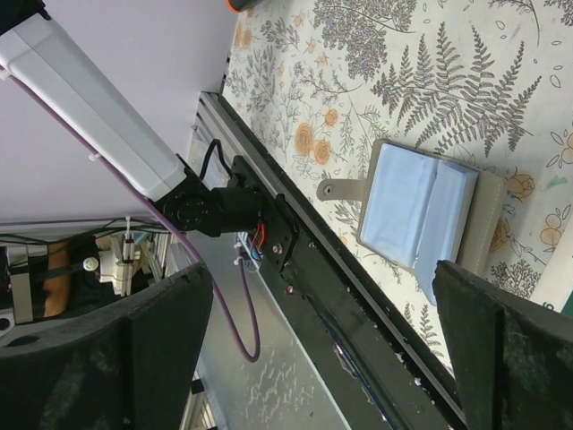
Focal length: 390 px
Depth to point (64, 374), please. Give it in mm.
68 millimeters
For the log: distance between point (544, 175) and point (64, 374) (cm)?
26.7 centimeters
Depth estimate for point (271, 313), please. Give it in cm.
54.6 centimeters
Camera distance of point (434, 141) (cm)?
30.6 centimeters
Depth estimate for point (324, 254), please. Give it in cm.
44.1 centimeters
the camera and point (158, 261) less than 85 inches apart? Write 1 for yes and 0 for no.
1
